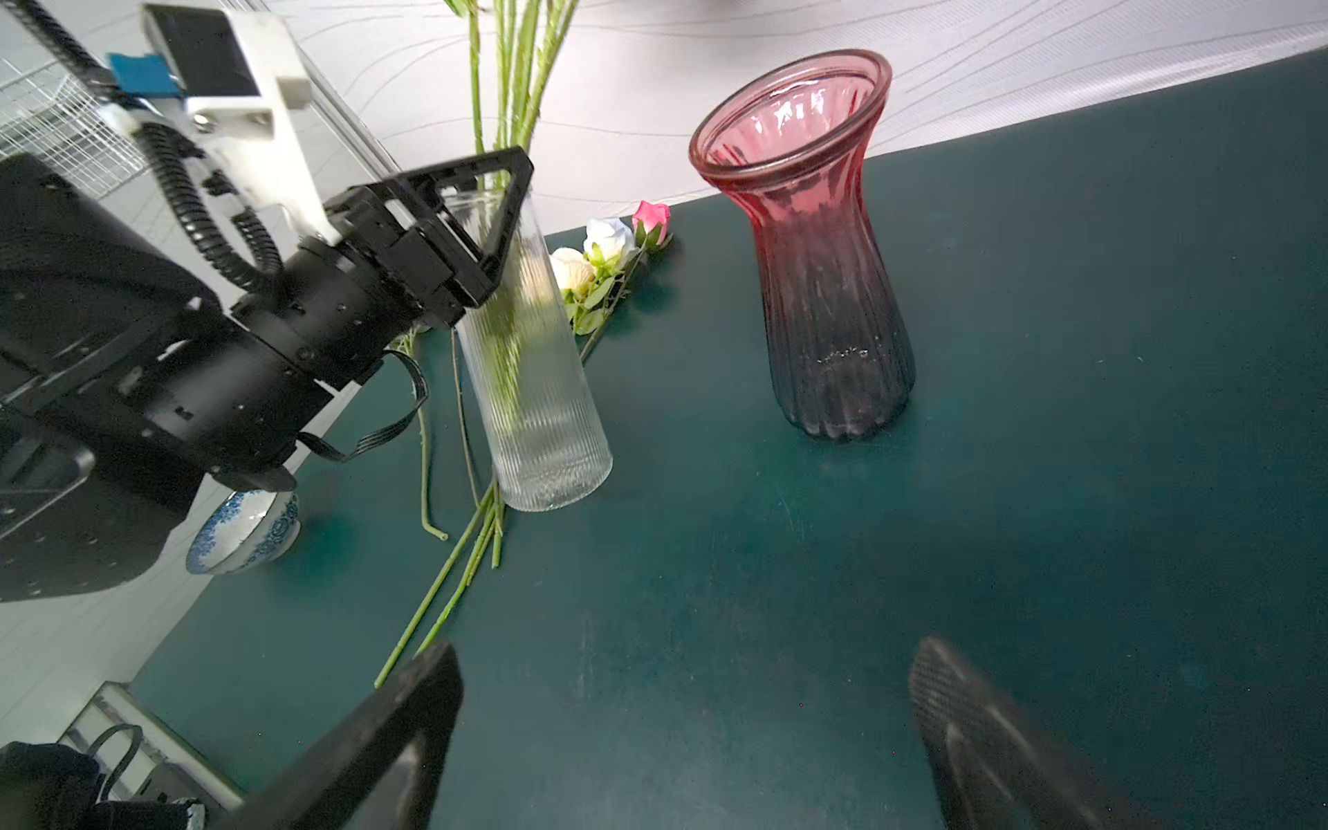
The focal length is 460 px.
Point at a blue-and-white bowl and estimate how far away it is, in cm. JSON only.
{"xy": [223, 543], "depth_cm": 54.5}
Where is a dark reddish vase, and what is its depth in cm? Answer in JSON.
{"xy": [763, 131], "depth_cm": 27.1}
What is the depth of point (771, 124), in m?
0.27
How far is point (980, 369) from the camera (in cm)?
34.8
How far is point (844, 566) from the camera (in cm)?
30.2
